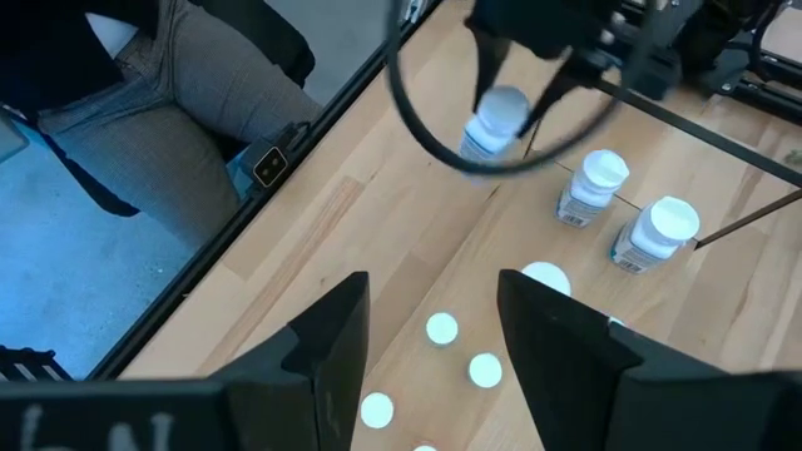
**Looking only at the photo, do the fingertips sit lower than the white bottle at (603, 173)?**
yes

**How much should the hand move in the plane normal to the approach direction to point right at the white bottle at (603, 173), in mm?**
right: 170, down: 27

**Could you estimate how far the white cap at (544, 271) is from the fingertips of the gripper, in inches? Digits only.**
10.5

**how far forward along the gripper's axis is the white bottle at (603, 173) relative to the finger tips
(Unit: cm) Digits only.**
25.7

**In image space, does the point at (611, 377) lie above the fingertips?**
no

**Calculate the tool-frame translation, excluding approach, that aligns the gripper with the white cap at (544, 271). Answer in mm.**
right: 115, down: 105

